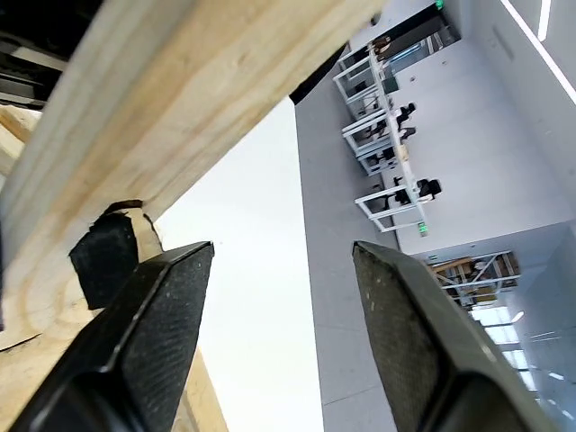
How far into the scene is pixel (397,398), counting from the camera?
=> ~68 millimeters
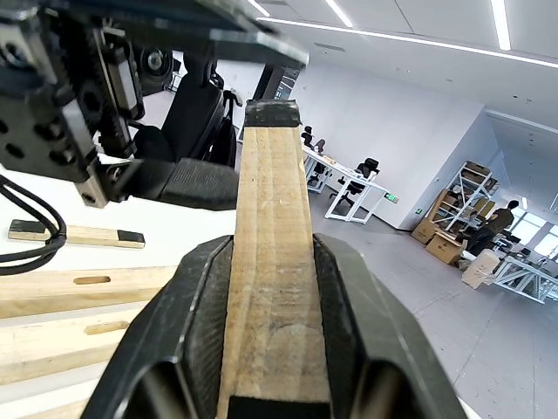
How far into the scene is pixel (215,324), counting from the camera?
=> ~71 millimeters
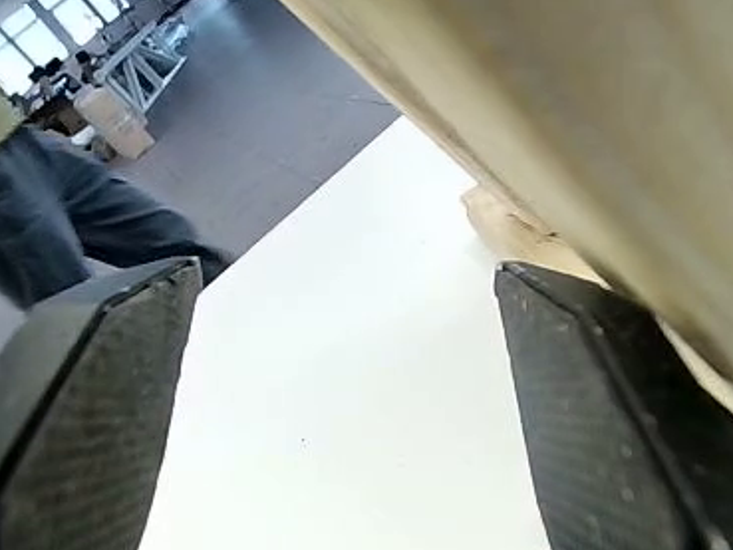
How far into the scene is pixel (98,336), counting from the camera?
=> ~68 millimeters
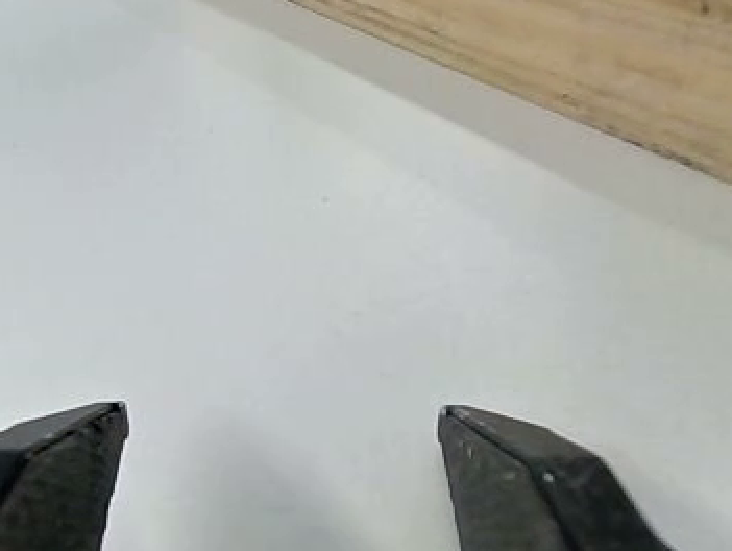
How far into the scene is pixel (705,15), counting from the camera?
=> ~121 millimeters
